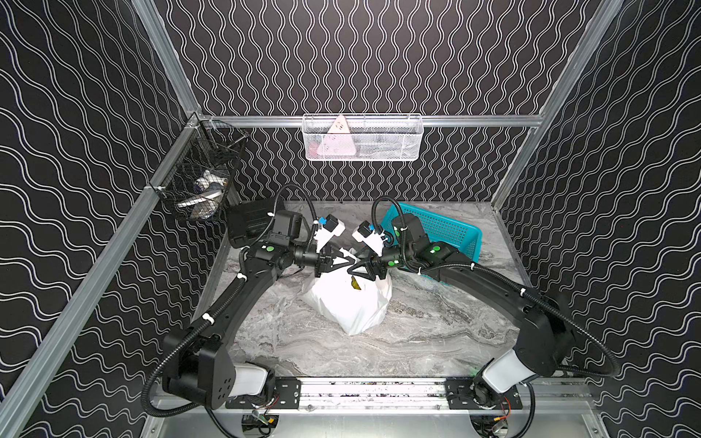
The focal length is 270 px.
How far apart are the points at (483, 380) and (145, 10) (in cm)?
125.4
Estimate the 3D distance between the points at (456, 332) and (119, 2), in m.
1.263
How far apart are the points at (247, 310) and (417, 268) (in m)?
0.368
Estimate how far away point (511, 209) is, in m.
1.166
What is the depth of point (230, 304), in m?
0.471
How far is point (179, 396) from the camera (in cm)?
43.5
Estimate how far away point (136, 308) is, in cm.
69.2
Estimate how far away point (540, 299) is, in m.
0.469
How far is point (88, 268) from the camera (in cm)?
56.2
